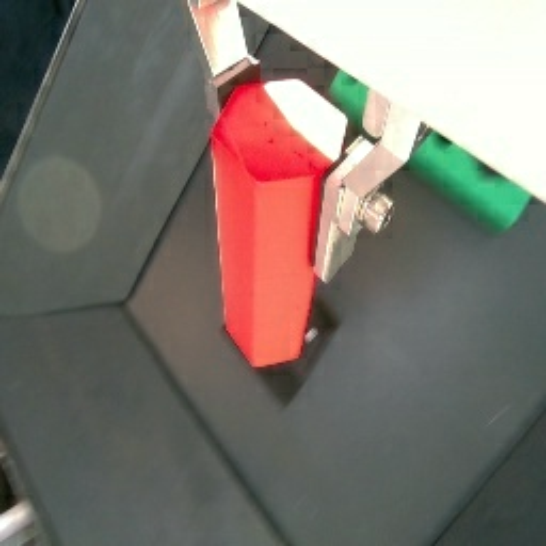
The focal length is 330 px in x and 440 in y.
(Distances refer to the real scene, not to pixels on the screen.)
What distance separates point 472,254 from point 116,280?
517 mm

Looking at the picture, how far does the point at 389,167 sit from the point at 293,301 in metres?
0.066

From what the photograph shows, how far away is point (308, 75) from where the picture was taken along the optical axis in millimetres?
466

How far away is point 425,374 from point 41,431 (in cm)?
51.6

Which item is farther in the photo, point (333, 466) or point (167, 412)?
point (167, 412)

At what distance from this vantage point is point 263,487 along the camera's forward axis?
0.470m

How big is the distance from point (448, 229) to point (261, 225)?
0.357 metres

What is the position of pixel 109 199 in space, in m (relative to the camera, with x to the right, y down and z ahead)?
(-0.240, -0.084, 0.506)

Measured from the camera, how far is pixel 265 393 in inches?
18.64

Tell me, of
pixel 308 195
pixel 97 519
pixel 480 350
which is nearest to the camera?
pixel 308 195

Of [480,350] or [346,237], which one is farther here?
[480,350]

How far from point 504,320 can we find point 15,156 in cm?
65.4

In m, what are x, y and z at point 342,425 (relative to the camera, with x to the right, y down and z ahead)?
(0.099, 0.150, 0.433)

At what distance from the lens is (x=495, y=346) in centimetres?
37.5

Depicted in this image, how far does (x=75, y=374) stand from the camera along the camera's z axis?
50.5 centimetres

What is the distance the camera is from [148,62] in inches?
18.22

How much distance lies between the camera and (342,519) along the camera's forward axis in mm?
429

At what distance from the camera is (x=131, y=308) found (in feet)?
1.855

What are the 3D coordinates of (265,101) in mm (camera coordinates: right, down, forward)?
(-1, -50, 129)

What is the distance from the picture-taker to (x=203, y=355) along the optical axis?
512mm

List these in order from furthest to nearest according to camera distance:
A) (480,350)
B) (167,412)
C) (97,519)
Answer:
1. (167,412)
2. (97,519)
3. (480,350)

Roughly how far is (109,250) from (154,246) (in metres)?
0.069

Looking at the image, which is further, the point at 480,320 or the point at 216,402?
the point at 216,402
